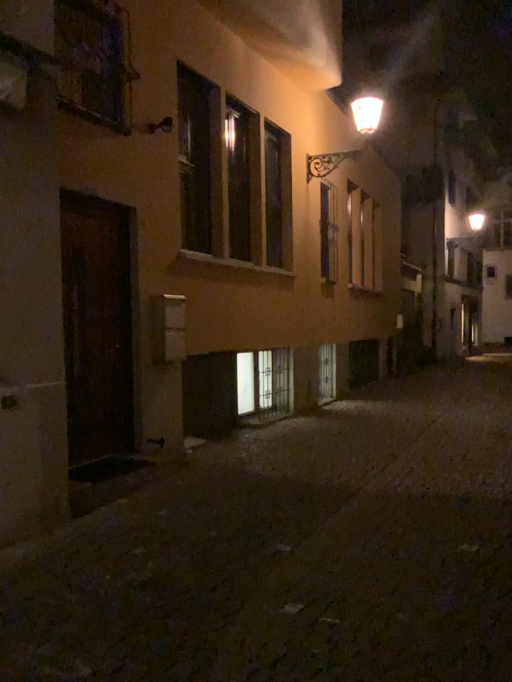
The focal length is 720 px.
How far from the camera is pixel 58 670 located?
115 inches

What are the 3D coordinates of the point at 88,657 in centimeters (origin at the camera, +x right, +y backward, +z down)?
(-72, -305, 136)

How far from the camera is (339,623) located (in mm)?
3401

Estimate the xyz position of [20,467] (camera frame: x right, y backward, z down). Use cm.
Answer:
(-150, -457, 81)

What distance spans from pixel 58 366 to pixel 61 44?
221 cm

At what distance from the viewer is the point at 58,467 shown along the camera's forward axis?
4.95m

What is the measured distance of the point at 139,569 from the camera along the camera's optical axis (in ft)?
13.4

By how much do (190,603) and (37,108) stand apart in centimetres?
319

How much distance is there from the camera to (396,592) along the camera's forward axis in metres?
3.73

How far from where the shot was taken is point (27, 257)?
465cm

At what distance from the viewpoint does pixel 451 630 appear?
3268mm

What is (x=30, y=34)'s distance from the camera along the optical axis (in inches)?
181

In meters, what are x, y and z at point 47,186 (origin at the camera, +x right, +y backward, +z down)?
(-1.39, -4.82, -1.03)

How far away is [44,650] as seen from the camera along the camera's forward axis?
309 centimetres
